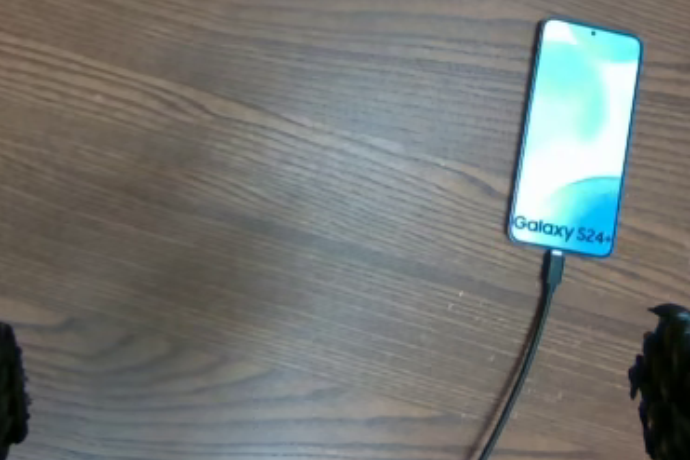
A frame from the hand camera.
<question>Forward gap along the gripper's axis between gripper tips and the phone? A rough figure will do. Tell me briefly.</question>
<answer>301 mm more.</answer>
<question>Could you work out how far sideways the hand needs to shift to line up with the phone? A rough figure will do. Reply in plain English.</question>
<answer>179 mm to the right to line up with the phone.</answer>
